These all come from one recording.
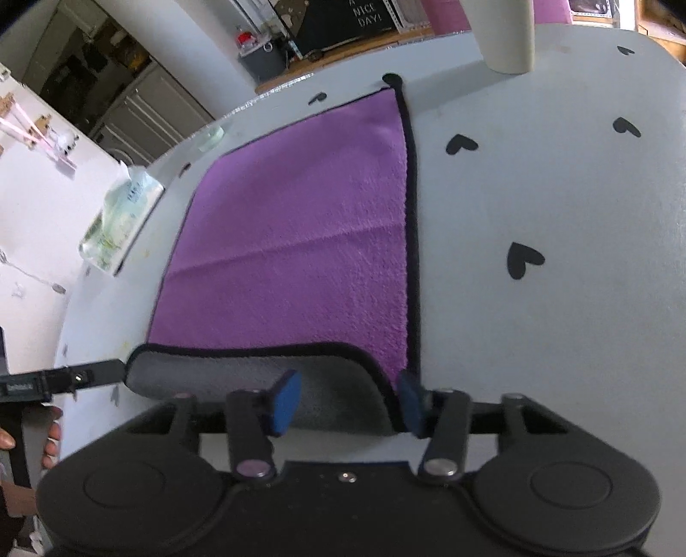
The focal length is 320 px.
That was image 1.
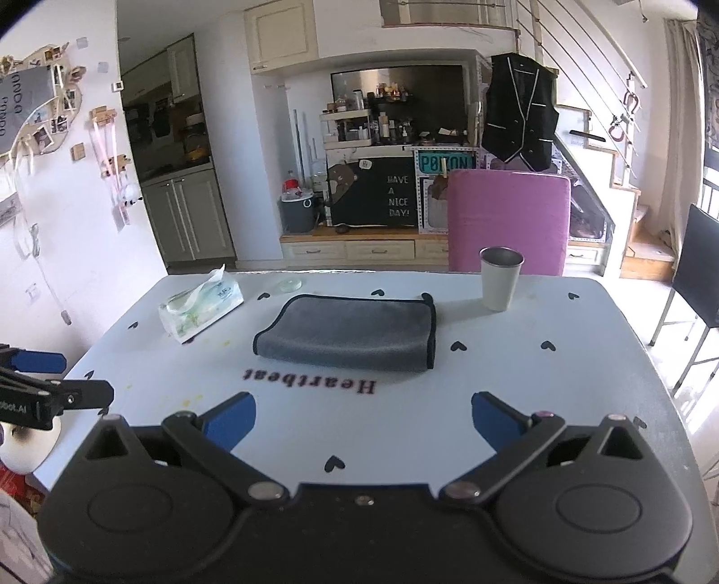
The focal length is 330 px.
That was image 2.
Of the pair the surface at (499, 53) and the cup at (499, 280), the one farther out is the surface at (499, 53).
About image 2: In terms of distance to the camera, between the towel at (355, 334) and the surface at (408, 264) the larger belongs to the surface at (408, 264).
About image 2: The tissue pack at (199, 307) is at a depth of 618 mm.
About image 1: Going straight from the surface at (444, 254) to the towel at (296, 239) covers 121 mm.
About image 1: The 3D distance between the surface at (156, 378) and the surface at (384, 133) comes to 308 mm.
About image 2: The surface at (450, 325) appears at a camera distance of 582 mm.
